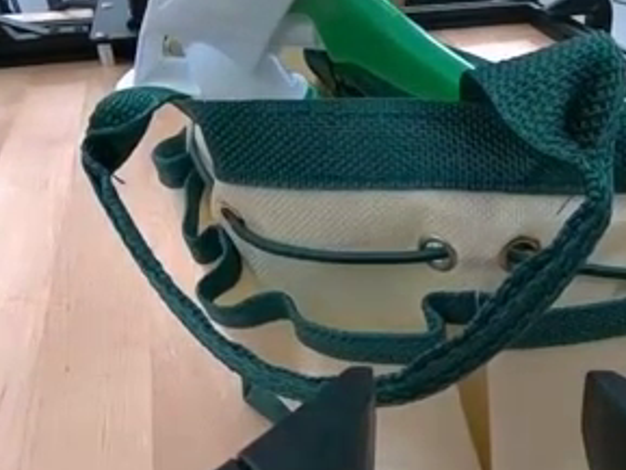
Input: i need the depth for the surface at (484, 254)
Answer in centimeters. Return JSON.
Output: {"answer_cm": 15.8}
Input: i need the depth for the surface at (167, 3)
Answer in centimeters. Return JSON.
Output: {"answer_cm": 17.3}
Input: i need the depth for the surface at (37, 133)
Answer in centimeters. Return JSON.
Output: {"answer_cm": 54.5}
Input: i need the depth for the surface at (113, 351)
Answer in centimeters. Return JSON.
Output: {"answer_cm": 32.3}
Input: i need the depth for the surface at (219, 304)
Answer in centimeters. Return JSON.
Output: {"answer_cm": 19.4}
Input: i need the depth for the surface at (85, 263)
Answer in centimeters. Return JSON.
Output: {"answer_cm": 38.9}
